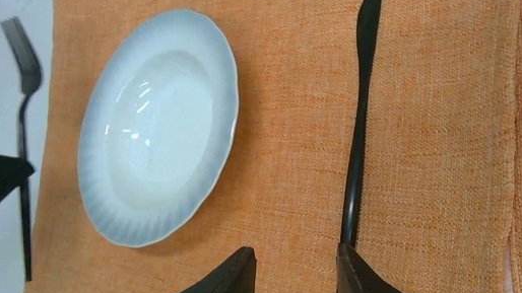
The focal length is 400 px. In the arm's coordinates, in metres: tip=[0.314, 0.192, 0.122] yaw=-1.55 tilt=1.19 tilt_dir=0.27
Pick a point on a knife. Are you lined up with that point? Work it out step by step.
Knife: pixel (359, 129)
Spot straight below the gripper: (386, 270)
Offset right in the image ≈ -0.009 m
Offset up in the image ≈ 0.083 m
Image right, in the arm's axes = (cos(yaw), sin(yaw)) = (cos(-1.55), sin(-1.55)) = (0.021, -1.000)
Image up, in the arm's axes = (-sin(yaw), cos(yaw)) = (1.000, 0.021)
Move = offset right * image right + offset up * image up = -0.009 * (0.021, -1.000) + 0.083 * (1.000, 0.021) = (0.083, 0.011) m
Goal = tip + move = (0.314, 0.192) + (0.083, 0.011) = (0.397, 0.203) m
Distance to move = sqrt(0.083^2 + 0.011^2) = 0.084 m
Lined up (within 0.02 m)? 0.084 >= 0.02, so no
